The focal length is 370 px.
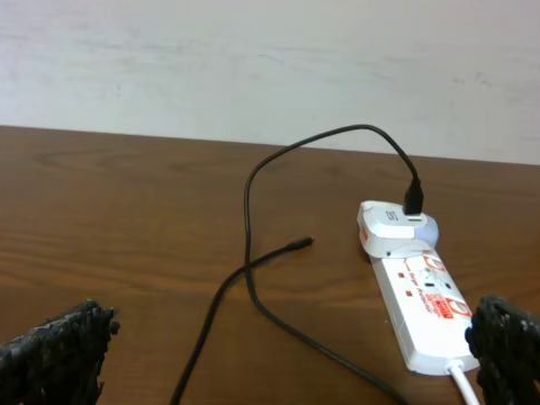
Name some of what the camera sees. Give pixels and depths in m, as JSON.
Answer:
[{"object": "socket", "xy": [428, 306], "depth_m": 0.291}]

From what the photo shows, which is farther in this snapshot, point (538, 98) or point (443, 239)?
point (538, 98)

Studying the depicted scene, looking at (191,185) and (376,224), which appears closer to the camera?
(376,224)

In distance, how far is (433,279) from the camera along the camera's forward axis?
0.317 meters

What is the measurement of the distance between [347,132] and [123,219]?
1.239 feet

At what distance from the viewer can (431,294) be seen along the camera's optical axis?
302 millimetres

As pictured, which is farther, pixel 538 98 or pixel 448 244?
pixel 538 98

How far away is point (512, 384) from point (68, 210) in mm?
456

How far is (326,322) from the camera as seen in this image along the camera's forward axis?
30.7 cm

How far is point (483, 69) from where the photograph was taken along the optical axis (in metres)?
0.546

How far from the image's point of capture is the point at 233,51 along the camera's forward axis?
0.546 meters

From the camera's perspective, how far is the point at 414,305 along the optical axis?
0.294 metres

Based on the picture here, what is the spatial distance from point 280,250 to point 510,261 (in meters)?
0.252

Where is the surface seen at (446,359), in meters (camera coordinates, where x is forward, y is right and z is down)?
(0.255, 0.125, 0.112)

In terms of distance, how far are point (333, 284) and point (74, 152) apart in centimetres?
44.8

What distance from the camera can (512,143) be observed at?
0.603 m

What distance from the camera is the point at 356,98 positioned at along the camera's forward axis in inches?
22.67

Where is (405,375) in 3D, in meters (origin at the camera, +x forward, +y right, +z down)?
(0.267, 0.101, 0.128)
